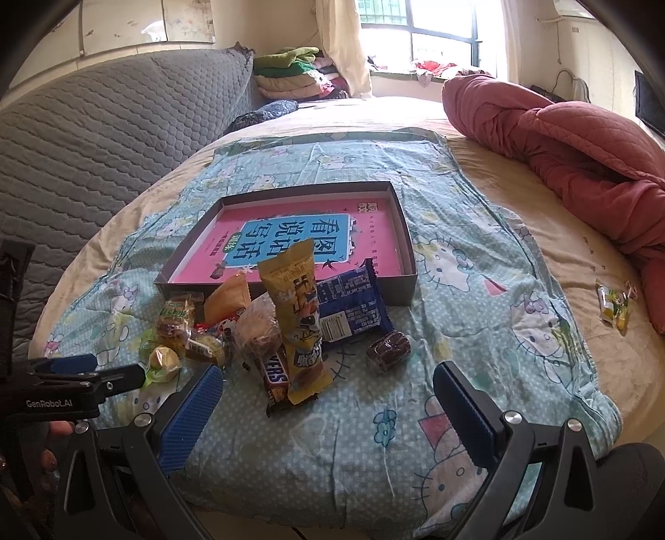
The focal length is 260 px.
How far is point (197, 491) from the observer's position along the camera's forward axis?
0.469 ft

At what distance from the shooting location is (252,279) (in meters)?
0.288

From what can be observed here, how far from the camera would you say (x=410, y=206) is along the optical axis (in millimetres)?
376

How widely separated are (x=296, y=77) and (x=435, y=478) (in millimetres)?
2085

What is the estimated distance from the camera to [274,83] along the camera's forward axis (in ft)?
4.504

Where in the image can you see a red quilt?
[573, 141]

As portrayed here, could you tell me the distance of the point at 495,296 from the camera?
0.232 meters

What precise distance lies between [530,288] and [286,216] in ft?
1.165

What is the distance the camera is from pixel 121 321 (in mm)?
247

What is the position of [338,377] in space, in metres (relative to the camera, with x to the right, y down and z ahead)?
(0.007, 0.071, 0.200)

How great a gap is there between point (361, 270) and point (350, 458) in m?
0.145

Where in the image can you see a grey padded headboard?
(83, 137)

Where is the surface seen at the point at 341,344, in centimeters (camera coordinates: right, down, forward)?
(1.0, 4.7, 22.1)

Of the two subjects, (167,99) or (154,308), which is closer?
(154,308)

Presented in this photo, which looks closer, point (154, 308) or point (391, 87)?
point (154, 308)

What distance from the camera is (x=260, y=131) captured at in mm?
866

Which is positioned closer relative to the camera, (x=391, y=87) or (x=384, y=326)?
(x=384, y=326)

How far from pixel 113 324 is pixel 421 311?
0.367 metres

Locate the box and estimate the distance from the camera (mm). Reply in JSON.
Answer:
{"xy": [410, 266], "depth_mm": 251}

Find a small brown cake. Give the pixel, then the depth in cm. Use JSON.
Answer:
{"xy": [388, 344], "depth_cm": 19.2}

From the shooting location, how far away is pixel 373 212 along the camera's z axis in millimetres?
364

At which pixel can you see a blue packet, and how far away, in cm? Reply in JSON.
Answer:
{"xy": [353, 307], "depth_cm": 20.5}

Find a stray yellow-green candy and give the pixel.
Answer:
(611,305)
